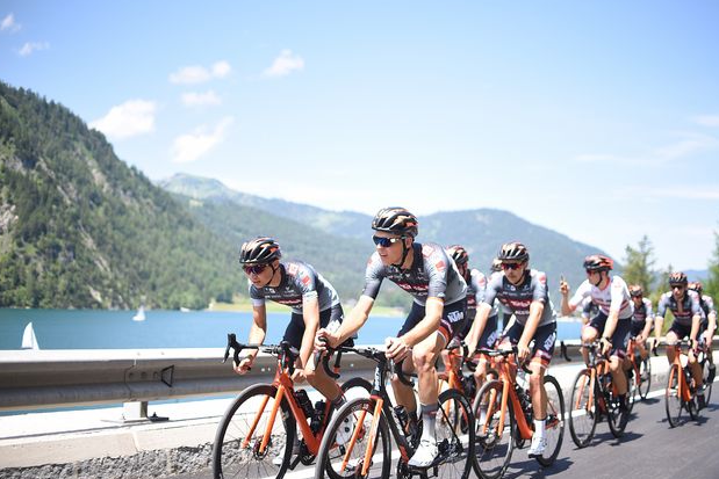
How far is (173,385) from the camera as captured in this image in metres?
6.70

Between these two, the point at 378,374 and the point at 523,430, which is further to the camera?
the point at 523,430

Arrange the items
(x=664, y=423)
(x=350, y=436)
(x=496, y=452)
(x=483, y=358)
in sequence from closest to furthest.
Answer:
1. (x=350, y=436)
2. (x=496, y=452)
3. (x=483, y=358)
4. (x=664, y=423)

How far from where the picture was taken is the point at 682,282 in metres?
11.8

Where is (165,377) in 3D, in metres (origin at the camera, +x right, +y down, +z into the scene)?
(-1.82, 1.30, 6.66)

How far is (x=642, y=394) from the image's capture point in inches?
552

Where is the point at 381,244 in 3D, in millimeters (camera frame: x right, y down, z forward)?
(175, 38, 5525)

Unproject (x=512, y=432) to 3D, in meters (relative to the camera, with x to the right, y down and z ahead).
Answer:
(1.58, 1.99, 7.16)

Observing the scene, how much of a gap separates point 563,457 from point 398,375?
12.1 ft

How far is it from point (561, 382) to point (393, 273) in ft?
26.2

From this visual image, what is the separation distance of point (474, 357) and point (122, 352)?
4.22 m

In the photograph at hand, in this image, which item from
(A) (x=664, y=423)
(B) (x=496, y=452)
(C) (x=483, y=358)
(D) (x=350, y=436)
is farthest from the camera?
(A) (x=664, y=423)

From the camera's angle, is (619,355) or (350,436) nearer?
(350,436)

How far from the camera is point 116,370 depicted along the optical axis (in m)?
6.20

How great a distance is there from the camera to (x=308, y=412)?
5958 millimetres

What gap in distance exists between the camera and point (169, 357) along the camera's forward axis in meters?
6.60

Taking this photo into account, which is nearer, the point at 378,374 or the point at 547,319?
the point at 378,374

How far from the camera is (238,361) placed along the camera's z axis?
589cm

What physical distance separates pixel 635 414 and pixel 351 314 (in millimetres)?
8324

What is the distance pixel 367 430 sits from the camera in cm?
516

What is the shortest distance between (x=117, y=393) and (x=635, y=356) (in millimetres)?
10504

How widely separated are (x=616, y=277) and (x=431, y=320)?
577cm

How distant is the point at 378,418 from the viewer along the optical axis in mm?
5053
